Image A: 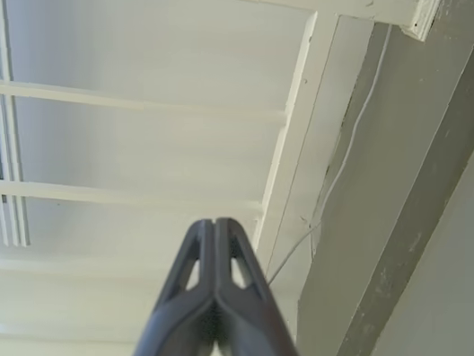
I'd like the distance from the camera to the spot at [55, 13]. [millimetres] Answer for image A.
869 millimetres.

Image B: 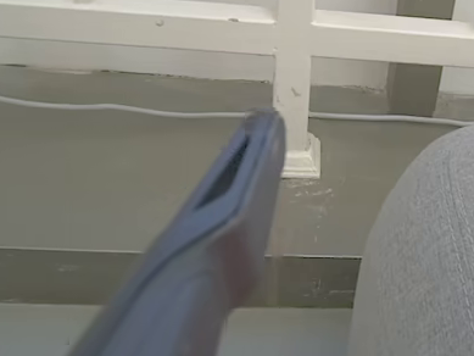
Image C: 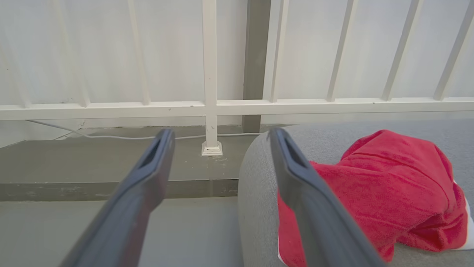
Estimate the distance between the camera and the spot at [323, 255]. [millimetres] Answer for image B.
It's roughly 593 millimetres from the lens.

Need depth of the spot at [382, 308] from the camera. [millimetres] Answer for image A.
The depth is 853 millimetres.

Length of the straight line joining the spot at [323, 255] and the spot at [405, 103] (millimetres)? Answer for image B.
It's about 321 millimetres.

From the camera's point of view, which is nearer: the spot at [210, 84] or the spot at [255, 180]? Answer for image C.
the spot at [255, 180]

